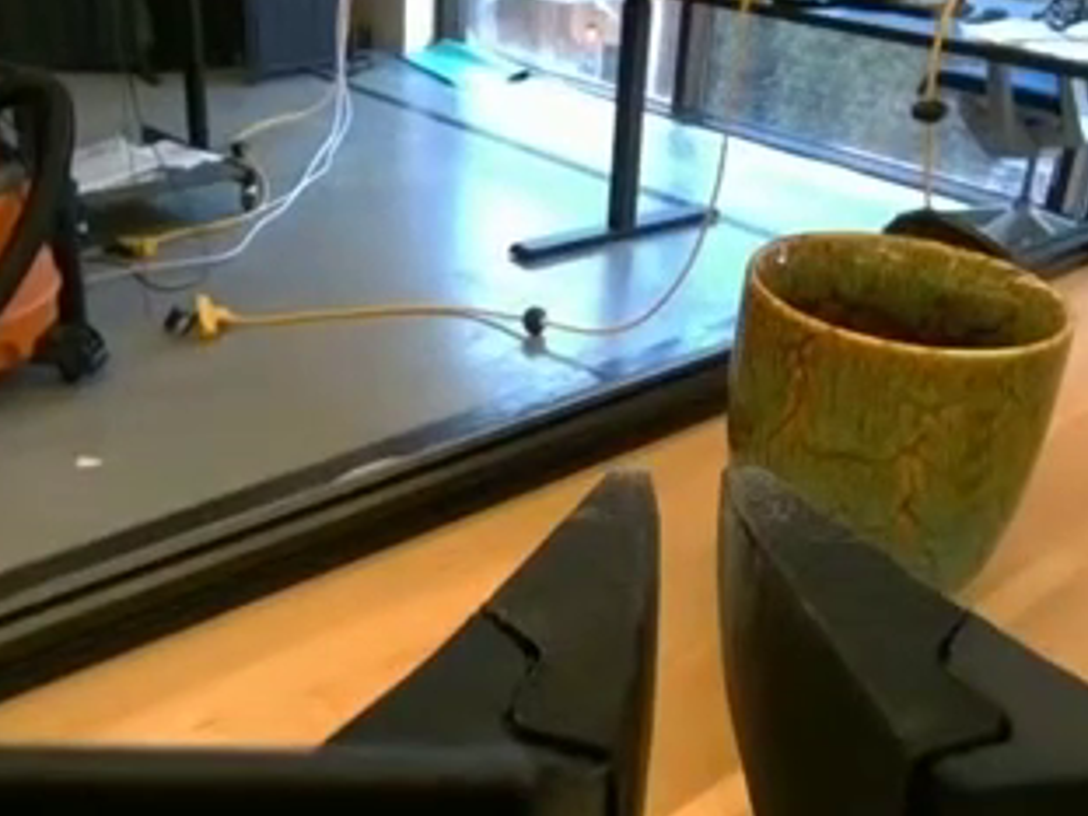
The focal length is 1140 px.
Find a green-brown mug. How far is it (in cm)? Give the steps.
Location: (942, 439)
Endpoints: (737, 354), (1042, 446)
Size in the image = √((1042 − 737)² + (446 − 354)²) = 319 px
Physical size ≈ 9.4 cm
Distance from the camera = focal length × physical size ÷ size in the image = 1140 × 9.4 ÷ 319 = 33.6 cm
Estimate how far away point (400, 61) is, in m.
5.485
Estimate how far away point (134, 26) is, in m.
3.596
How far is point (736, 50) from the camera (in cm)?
412.3
